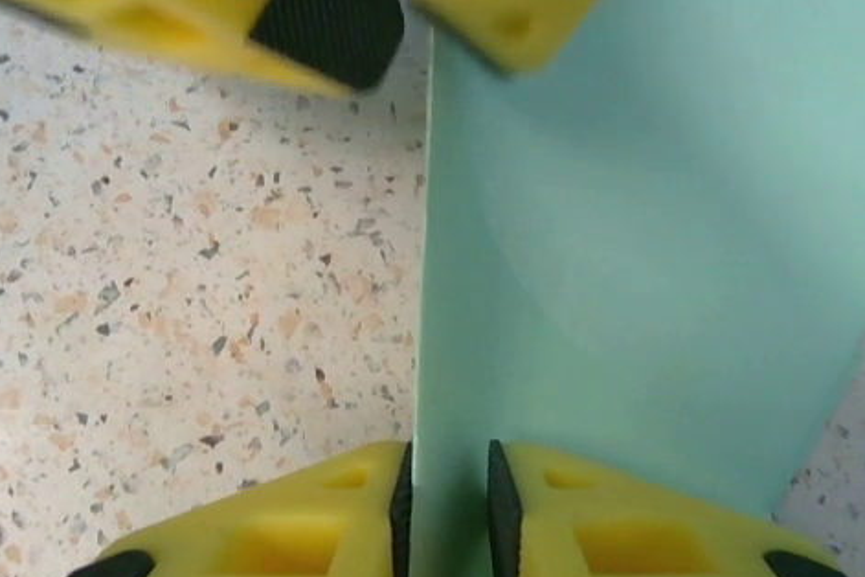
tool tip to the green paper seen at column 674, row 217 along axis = 0.057m
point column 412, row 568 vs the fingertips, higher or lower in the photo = lower
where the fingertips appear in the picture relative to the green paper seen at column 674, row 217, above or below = below
